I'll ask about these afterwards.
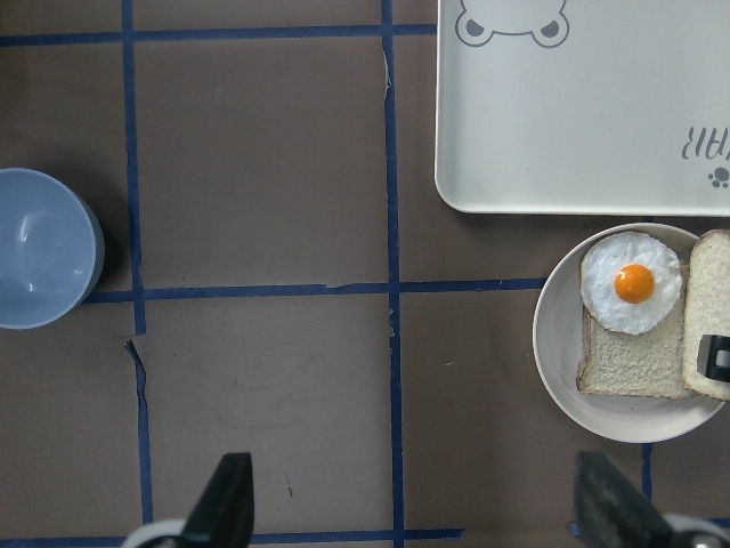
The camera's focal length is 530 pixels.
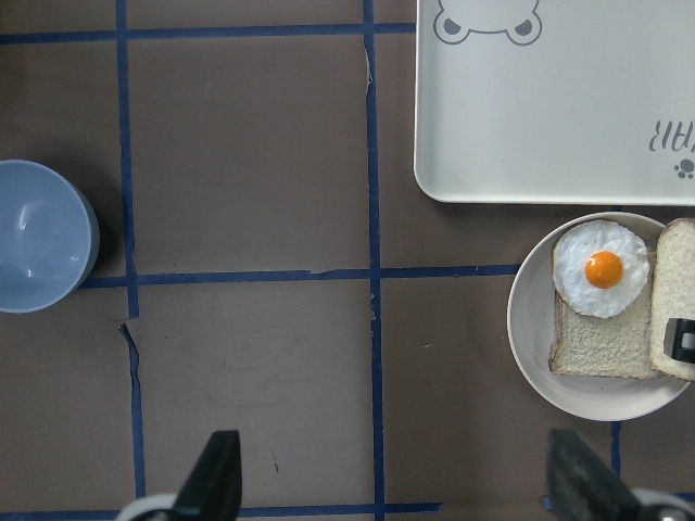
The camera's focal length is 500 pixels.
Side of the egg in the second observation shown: right.
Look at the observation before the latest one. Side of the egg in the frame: right.
